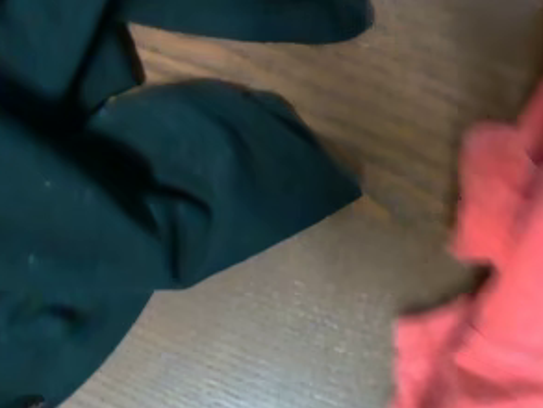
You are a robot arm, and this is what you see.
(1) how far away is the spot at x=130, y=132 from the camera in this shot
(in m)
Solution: 0.285
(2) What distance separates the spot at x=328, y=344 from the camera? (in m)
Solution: 0.273
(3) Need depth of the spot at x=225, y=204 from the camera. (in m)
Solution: 0.259
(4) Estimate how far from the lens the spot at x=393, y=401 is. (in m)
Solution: 0.264
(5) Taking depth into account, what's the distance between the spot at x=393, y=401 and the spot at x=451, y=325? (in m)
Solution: 0.043
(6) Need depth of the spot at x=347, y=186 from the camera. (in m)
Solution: 0.273
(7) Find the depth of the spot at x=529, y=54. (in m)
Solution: 0.285
